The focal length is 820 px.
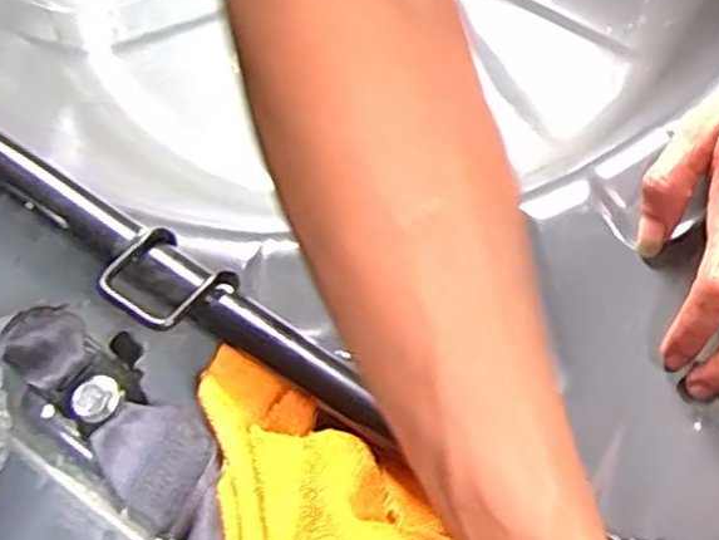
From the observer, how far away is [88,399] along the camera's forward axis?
443mm

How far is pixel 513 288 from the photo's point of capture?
261 millimetres

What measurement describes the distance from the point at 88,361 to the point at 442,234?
0.870 feet

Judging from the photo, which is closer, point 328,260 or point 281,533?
point 328,260

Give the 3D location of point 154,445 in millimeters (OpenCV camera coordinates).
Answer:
(-95, 83, 429)

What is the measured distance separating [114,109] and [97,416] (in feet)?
1.077

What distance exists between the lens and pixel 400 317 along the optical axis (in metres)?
0.254

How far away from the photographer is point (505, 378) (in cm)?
26.3

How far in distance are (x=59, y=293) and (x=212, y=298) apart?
9.6 centimetres

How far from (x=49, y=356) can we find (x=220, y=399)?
0.092 m

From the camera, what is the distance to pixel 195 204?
661mm

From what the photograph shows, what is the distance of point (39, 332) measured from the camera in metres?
0.435

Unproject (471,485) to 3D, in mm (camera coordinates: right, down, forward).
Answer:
(38, 70, 275)

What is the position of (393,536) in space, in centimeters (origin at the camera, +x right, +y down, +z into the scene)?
(1.7, 11.3, 36.7)

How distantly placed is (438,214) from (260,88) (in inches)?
2.55

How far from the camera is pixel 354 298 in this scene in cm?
25.6

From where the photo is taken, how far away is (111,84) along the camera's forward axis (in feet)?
2.288

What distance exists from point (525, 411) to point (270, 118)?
0.404 feet

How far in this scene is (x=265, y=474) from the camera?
0.403m
